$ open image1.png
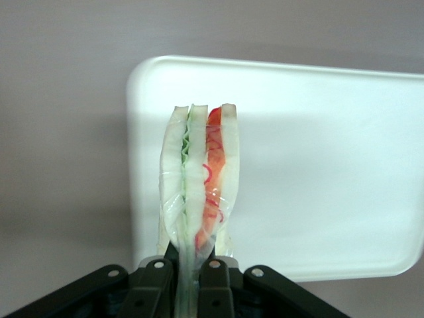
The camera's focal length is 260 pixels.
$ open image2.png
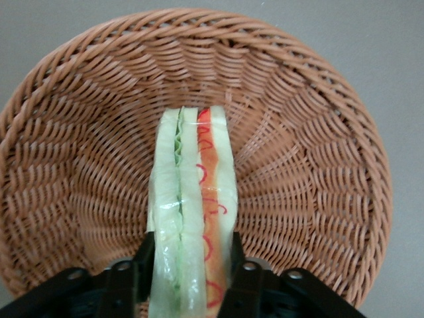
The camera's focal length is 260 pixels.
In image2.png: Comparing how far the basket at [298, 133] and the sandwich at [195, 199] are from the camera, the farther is the basket.
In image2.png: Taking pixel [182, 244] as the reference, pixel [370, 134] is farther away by three centimetres.
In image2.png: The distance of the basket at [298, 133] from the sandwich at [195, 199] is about eleven centimetres.
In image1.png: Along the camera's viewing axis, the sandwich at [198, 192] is thirteen centimetres out.
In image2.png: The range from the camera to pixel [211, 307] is thirteen centimetres.
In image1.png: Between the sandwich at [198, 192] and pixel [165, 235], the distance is four centimetres.
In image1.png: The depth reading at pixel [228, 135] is fourteen centimetres.
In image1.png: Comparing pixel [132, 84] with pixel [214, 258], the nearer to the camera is pixel [214, 258].
